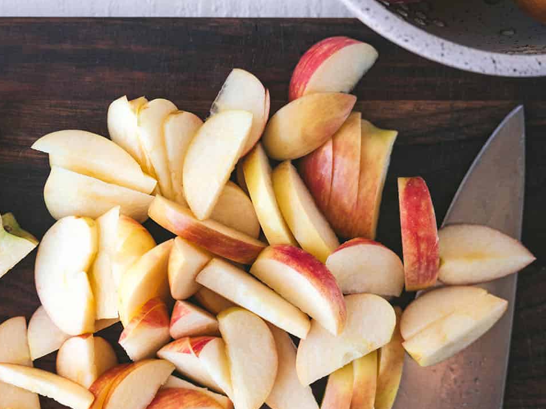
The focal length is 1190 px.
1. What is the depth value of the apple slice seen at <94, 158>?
0.496 meters.
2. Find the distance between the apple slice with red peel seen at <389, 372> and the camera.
0.500 meters.
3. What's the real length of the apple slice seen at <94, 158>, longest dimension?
0.052 meters.
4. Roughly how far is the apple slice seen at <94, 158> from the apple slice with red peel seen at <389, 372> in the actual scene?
0.152 meters.
